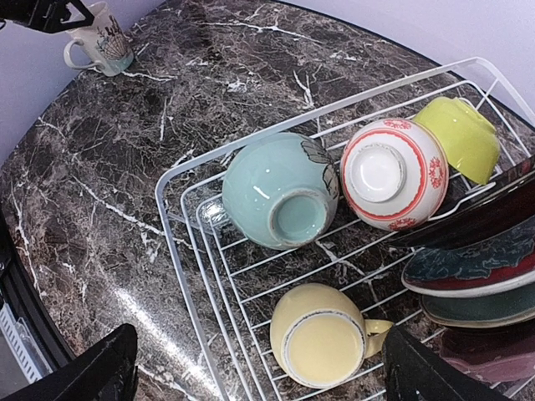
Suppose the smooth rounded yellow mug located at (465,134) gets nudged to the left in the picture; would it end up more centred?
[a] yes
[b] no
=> a
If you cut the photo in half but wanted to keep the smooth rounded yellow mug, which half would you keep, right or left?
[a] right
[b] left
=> a
